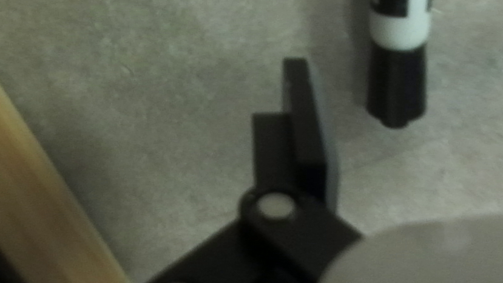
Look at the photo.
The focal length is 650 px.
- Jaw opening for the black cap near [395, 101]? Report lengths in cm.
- 1.7 cm
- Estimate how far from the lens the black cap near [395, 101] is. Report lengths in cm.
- 19.5 cm
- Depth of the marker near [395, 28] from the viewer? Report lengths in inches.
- 7.2 in
